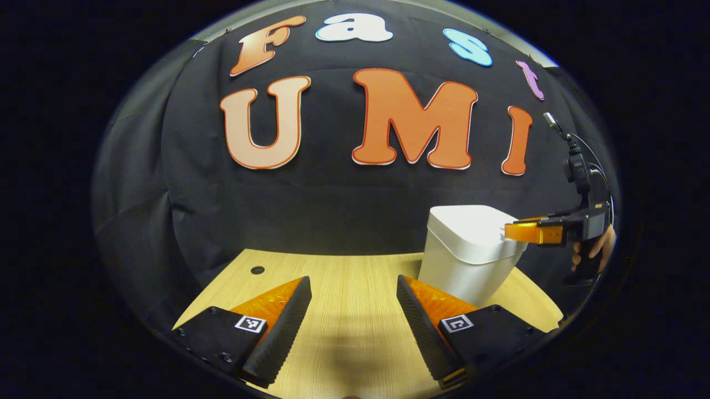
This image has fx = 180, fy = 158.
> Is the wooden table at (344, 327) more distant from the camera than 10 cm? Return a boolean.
true
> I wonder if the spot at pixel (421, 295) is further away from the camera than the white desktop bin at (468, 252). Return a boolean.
false
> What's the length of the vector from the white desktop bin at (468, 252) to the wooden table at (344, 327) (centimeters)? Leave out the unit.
33.5
